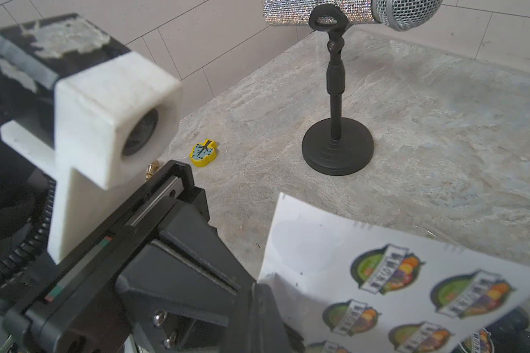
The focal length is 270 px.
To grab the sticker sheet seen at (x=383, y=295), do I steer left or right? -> Right, as far as I can tell.
